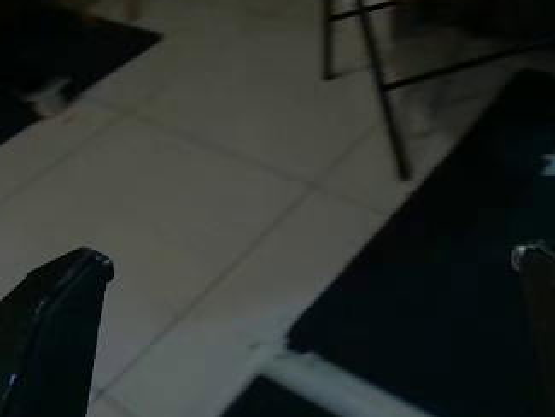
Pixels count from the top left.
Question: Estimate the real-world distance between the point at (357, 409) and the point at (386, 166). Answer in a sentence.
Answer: It comes to 515mm.

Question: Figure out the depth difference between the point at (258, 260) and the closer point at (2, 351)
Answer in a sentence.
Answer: The point at (258, 260) is 1157mm farther back.

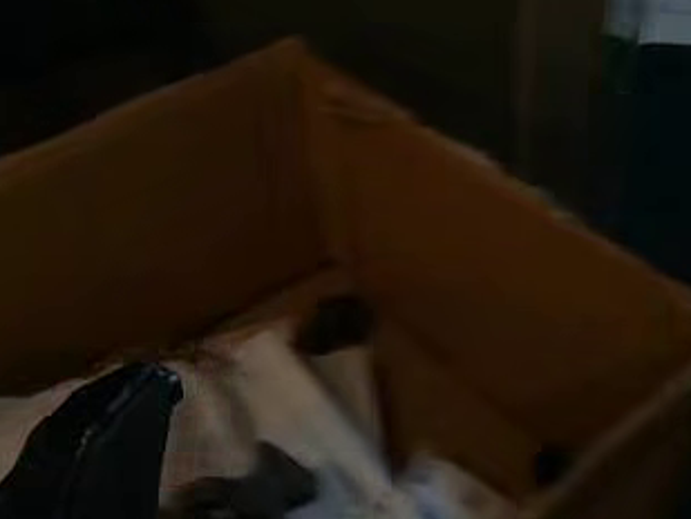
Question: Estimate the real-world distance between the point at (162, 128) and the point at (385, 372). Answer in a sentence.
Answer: It comes to 205mm.

